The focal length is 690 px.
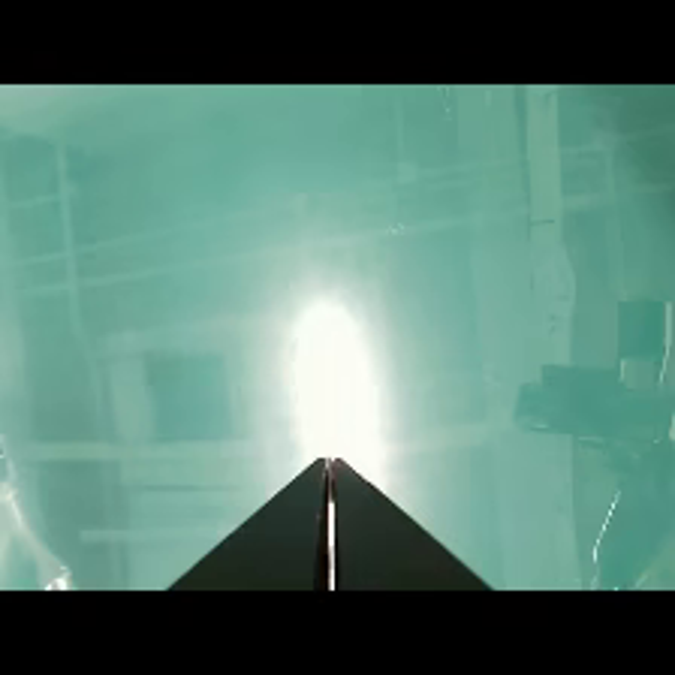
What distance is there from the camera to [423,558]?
113mm

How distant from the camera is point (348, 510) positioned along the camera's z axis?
13.9cm

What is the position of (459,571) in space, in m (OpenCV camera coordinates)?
(0.026, 0.031, 0.110)

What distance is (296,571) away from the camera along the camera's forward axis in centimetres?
11.1

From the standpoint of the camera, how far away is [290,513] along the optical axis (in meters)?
0.132

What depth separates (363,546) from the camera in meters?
0.121

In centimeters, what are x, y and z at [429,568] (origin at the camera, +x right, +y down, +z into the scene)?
(2.2, 3.1, 11.0)

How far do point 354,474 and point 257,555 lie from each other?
4.7 cm

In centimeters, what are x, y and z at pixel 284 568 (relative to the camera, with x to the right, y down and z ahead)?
(-0.1, 3.1, 11.0)

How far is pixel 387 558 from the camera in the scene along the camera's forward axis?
11.3 centimetres

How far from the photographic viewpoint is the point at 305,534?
0.123 meters

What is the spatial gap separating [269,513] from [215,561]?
2.2cm

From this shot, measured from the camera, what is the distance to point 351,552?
12.3 cm

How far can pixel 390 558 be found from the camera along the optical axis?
11.3cm
